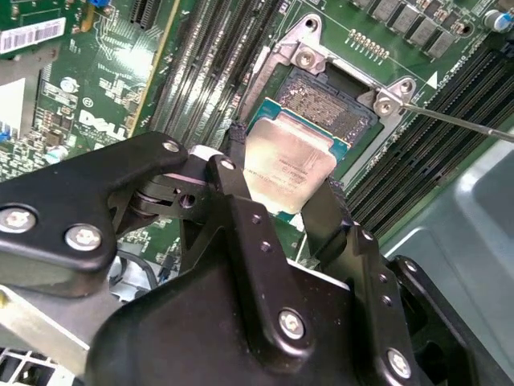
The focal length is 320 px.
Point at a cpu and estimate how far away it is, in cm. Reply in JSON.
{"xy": [290, 160], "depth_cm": 14.4}
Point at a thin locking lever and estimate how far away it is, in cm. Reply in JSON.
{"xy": [460, 123], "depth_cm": 12.3}
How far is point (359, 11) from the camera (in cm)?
13.8
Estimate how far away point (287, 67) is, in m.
0.152
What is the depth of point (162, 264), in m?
0.228
